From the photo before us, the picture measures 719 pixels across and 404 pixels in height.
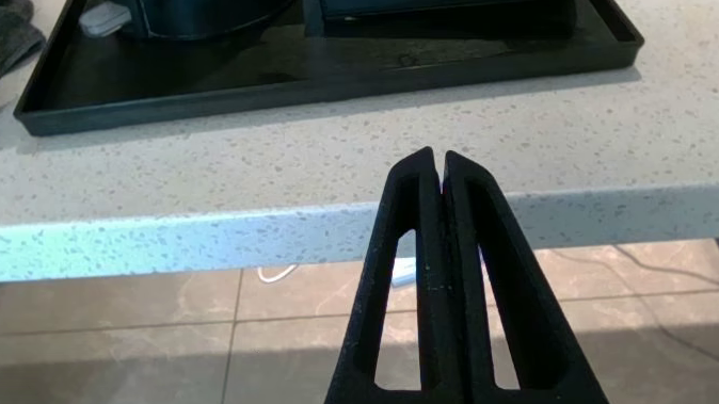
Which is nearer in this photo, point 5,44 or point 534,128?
point 534,128

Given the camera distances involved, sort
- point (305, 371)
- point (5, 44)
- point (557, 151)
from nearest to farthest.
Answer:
point (557, 151), point (5, 44), point (305, 371)

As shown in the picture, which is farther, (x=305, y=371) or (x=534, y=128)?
(x=305, y=371)

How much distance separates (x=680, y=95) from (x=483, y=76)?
4.37 inches

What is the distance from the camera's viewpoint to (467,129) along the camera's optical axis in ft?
1.25

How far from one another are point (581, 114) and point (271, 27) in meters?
0.21

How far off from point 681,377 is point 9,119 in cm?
119.7

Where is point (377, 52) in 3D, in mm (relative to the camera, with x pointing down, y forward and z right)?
(-94, 439, 12)

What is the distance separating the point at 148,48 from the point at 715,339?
1.20 meters

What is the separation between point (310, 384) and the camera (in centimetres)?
130.7

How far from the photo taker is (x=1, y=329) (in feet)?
4.82

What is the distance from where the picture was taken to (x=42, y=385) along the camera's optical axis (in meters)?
1.36

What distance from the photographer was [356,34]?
45.7 centimetres

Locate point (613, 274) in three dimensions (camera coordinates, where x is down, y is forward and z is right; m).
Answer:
(0.148, 1.410, 0.526)

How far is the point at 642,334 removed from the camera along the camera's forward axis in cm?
130.4

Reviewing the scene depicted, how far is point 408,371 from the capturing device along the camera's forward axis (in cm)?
129.6

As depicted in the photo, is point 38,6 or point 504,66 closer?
point 504,66

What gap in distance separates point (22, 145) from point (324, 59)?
0.18 meters

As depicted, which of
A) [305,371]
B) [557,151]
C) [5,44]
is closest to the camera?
[557,151]

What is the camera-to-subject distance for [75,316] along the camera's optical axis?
4.849 ft

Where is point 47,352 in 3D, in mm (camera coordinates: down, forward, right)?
(304, 1419, -629)

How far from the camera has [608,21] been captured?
437mm

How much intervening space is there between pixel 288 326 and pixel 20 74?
1.01 metres
